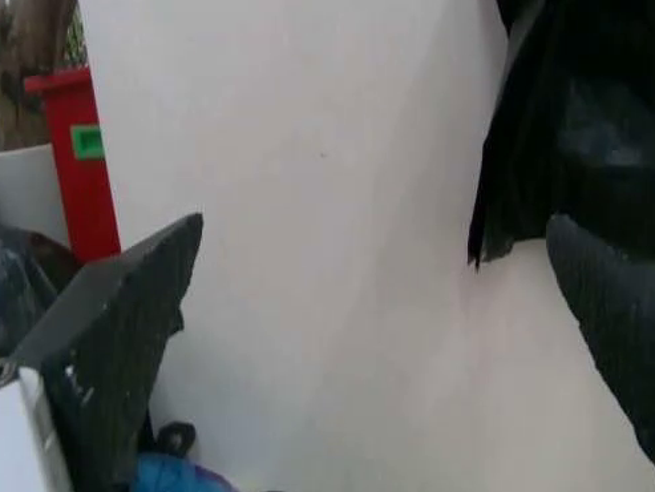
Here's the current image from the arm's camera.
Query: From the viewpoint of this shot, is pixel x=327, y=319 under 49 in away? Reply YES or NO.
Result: YES
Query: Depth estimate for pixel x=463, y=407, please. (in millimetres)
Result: 592 mm or so.
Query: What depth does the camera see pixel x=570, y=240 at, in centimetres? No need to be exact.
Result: Roughly 11 cm.
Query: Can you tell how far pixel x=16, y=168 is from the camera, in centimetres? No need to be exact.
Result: That's 75 cm.
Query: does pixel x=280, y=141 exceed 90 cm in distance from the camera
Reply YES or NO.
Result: NO
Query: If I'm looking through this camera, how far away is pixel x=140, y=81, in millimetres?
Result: Close to 494 mm.
